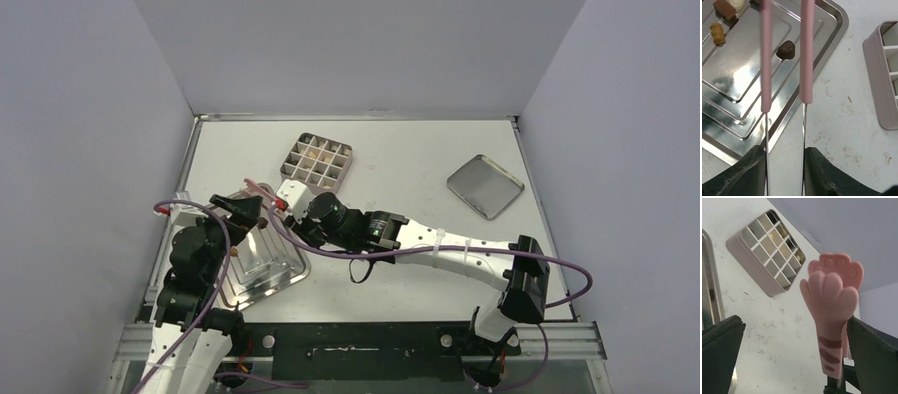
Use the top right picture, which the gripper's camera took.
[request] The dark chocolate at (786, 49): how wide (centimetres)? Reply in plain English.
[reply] The dark chocolate at (786, 49) has a width of 3.3 centimetres.
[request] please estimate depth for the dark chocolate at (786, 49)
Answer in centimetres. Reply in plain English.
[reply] The dark chocolate at (786, 49) lies at roughly 38.5 centimetres from the camera.
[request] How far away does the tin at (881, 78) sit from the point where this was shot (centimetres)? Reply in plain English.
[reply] The range from the camera to the tin at (881, 78) is 37.7 centimetres.
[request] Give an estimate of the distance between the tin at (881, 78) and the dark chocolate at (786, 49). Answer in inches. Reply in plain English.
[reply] The 3D distance between the tin at (881, 78) and the dark chocolate at (786, 49) comes to 6.6 inches.
